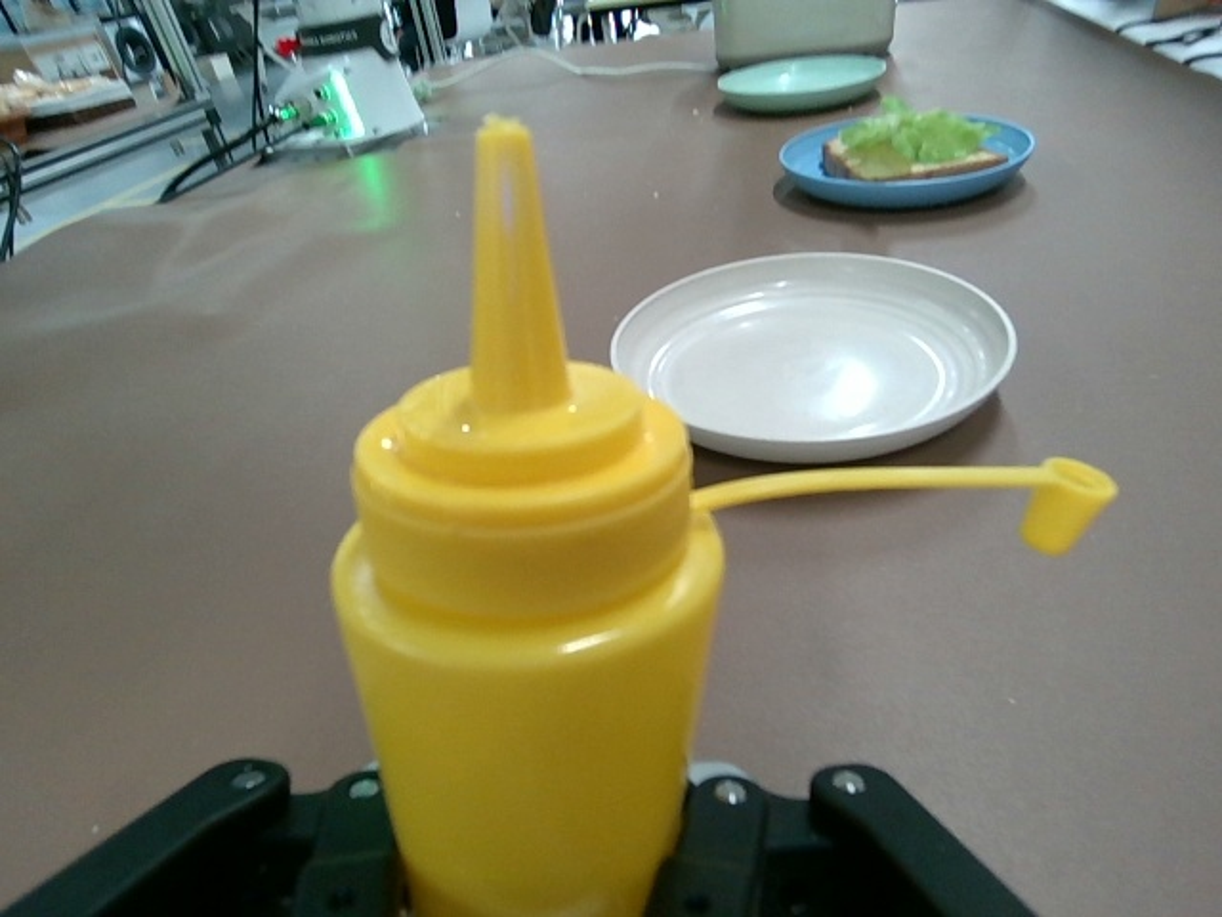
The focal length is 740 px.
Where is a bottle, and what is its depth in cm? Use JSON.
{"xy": [527, 572], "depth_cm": 7.2}
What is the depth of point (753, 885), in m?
0.092
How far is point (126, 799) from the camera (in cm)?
24.1
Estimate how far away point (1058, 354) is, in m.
0.376
